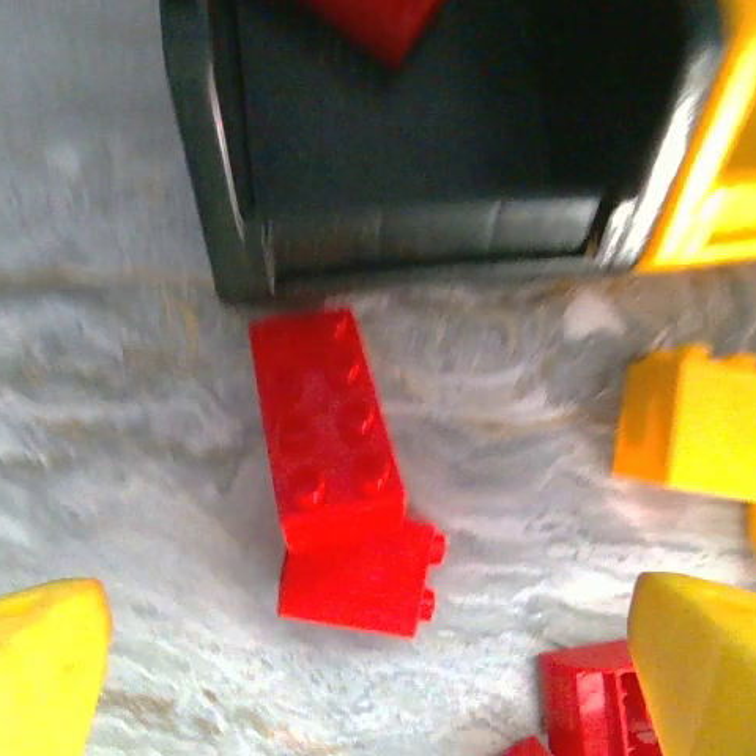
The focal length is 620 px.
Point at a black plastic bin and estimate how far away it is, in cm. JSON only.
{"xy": [523, 145], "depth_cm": 20.4}
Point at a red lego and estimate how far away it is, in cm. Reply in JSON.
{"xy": [337, 481], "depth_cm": 15.2}
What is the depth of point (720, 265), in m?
0.22
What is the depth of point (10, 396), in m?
0.19
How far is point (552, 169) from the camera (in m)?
0.20
